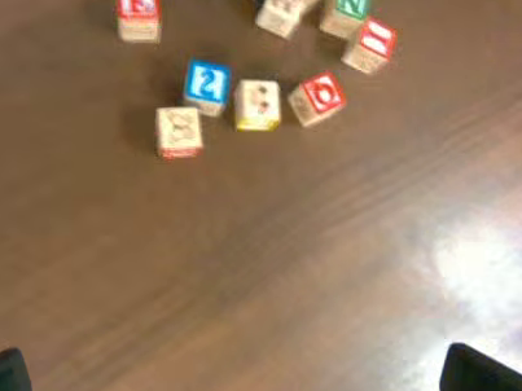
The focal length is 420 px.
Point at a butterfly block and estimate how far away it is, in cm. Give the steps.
Pixel: (316, 99)
Opposite edges: (294, 110), (339, 88)
Span in the image = √((339 − 294)² + (110 − 88)²) = 50 px
Actual span ≈ 4.1 cm
Distance from the camera = focal length × actual span ÷ span in the image = 420 × 4.1 ÷ 50 = 34.4 cm
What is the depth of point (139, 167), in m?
0.333
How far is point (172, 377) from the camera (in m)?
0.322
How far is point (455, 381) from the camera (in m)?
0.090
